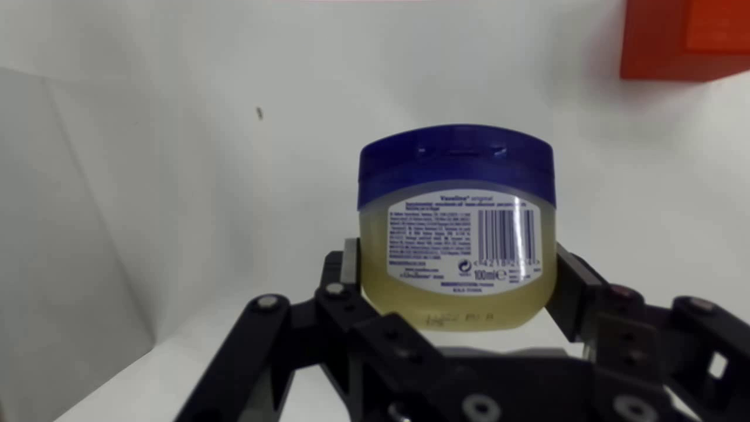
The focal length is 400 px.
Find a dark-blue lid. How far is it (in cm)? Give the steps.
Position in the image: (457, 161)
Edges: (358, 168), (553, 164)
Apparent size = sqrt((553 - 358)**2 + (168 - 164)**2) = 195 px
Physical size ~ 6.9 cm
Distance = focal length * physical size / apparent size = 400 * 6.9 / 195 = 14.2 cm
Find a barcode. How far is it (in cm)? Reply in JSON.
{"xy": [507, 234], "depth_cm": 13.0}
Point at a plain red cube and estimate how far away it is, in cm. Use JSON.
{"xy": [691, 41], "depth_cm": 16.8}
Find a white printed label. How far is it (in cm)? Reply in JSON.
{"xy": [430, 240], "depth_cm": 13.1}
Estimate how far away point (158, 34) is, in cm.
23.3
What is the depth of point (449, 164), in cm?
13.1
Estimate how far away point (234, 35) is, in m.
0.23
